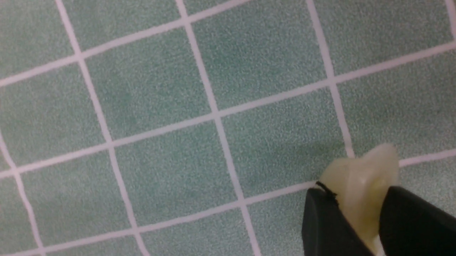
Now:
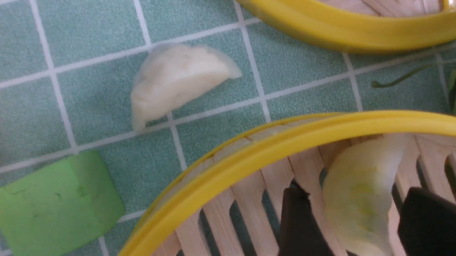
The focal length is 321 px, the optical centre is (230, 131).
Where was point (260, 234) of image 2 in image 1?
out of view
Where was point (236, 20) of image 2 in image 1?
out of view
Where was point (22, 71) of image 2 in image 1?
out of view
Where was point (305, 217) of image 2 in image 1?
on the gripper
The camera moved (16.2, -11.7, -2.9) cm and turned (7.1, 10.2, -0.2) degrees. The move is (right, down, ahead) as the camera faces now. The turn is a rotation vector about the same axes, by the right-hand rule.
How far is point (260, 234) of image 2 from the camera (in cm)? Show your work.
Match in image 1: out of view, so can't triangulate
Estimated depth ≈ 14.4 cm
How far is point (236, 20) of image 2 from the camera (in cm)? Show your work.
Match in image 1: out of view, so can't triangulate
Estimated depth ≈ 16.8 cm
